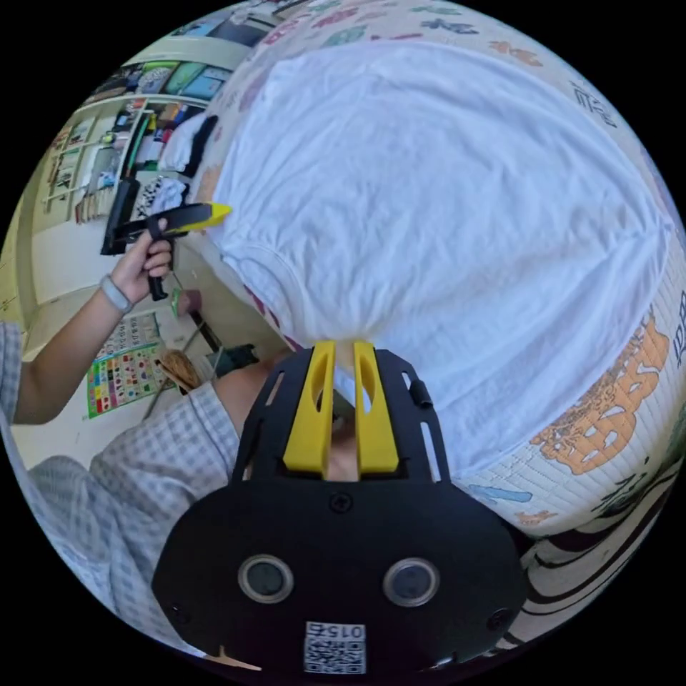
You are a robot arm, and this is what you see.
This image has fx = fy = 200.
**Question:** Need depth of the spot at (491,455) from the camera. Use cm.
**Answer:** Approximately 13.4 cm.

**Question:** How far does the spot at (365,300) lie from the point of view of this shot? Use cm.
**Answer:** Estimated at 15.6 cm.

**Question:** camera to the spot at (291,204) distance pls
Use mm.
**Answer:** Looks like 170 mm.

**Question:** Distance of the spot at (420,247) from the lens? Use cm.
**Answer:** Roughly 12.5 cm from the viewpoint.

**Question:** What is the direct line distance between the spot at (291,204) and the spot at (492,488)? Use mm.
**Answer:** They're about 364 mm apart.

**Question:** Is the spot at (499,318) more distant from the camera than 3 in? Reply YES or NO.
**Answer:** YES.

